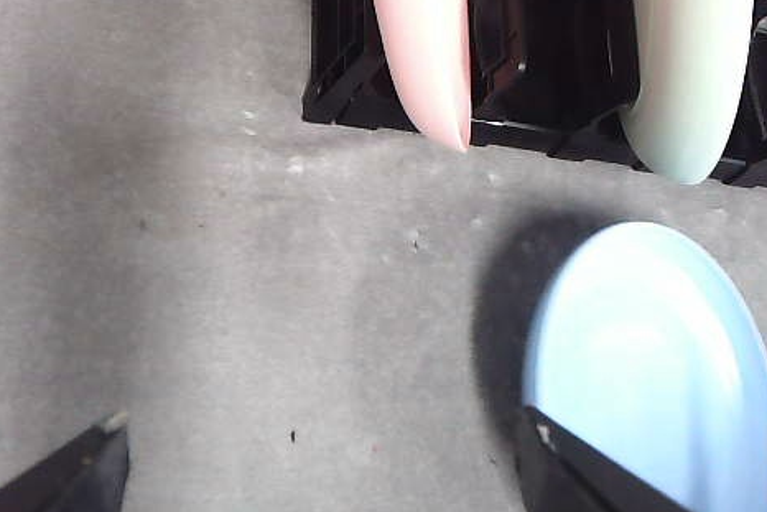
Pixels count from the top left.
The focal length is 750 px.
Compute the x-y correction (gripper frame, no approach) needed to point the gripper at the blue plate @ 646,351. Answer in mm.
right by 191 mm, down by 140 mm
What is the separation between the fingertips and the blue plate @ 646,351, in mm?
378 mm
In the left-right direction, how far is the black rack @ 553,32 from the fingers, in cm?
right by 13.8 cm
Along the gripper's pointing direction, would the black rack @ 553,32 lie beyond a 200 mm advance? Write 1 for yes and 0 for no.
1
